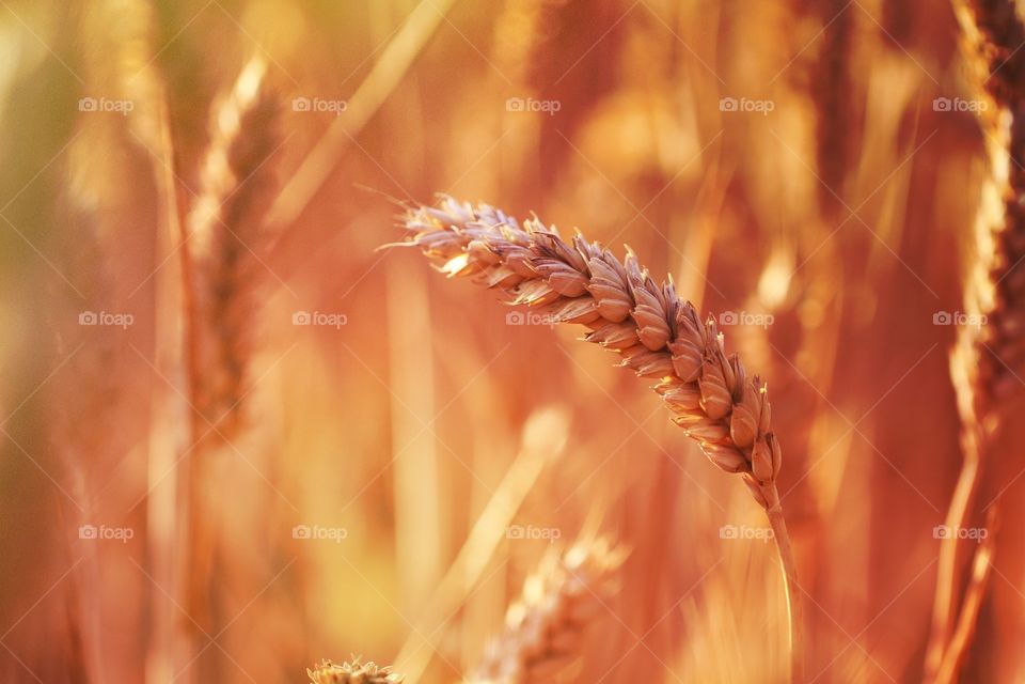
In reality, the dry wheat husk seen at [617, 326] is 1.5 centimeters wide.
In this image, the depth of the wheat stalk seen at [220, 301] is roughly 24.6 centimeters.
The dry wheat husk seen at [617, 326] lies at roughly 15.9 centimeters from the camera.
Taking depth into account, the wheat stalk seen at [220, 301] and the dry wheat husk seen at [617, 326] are 12.9 centimeters apart.
